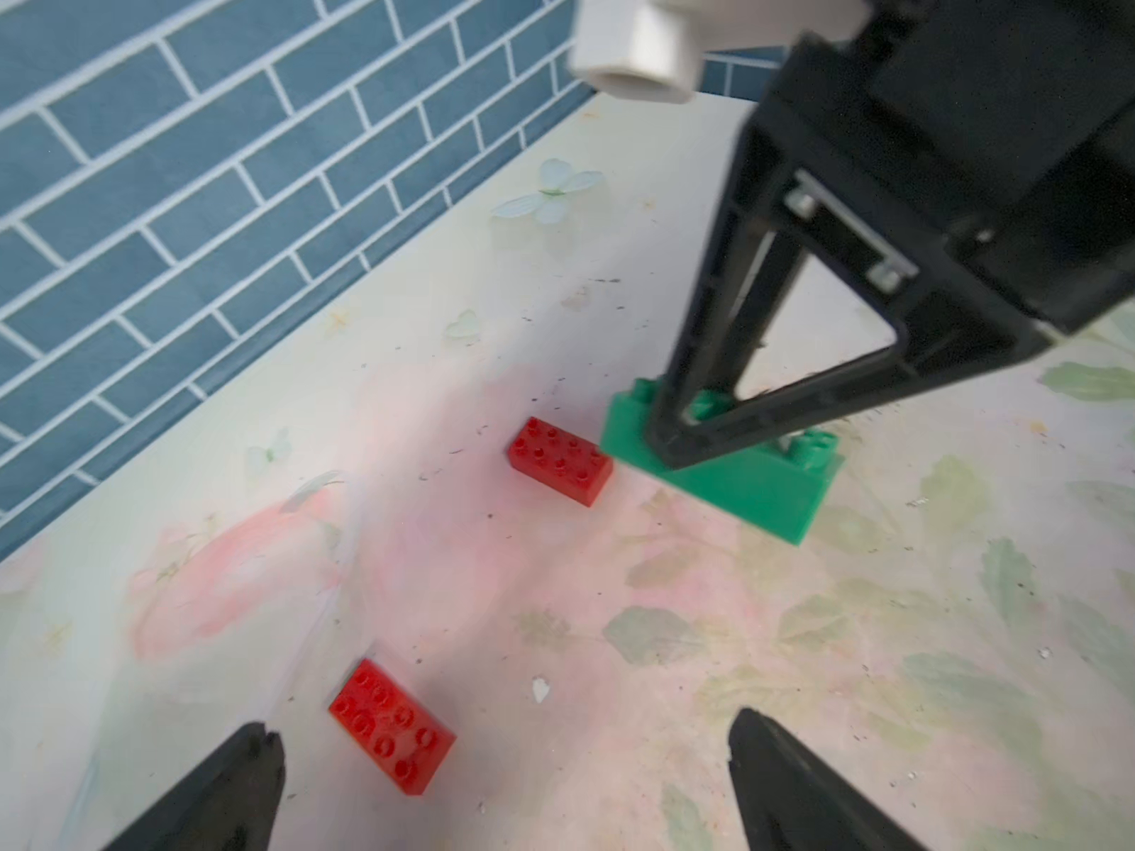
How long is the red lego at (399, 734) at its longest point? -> about 0.065 m
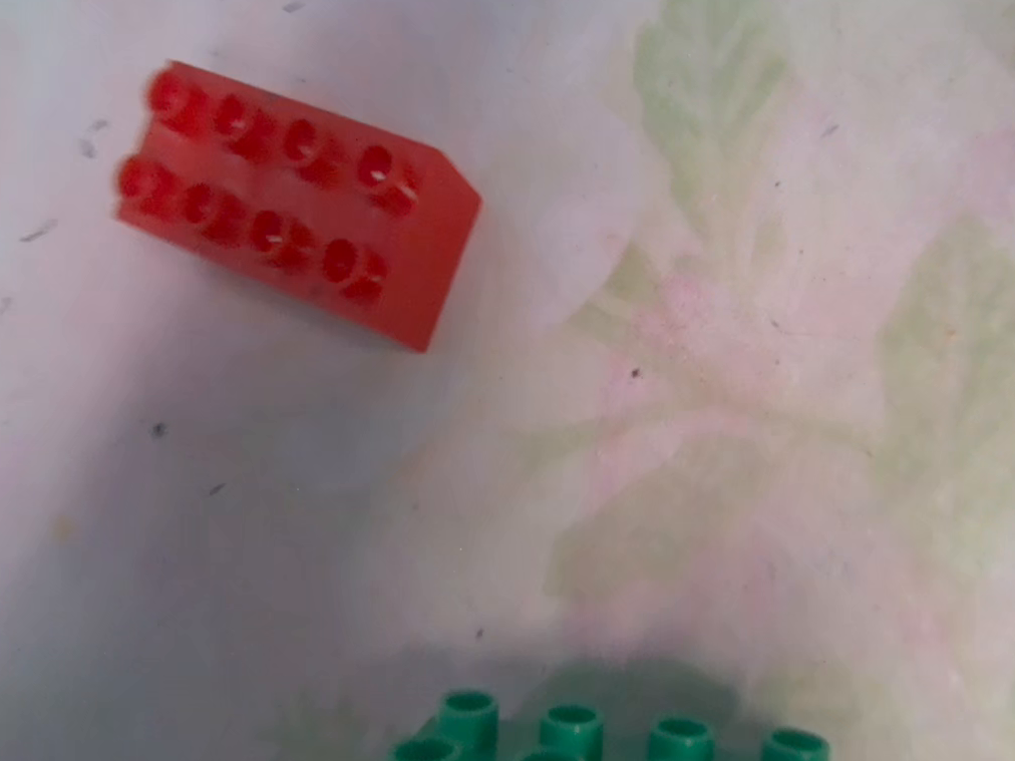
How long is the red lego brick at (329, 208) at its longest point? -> about 0.064 m
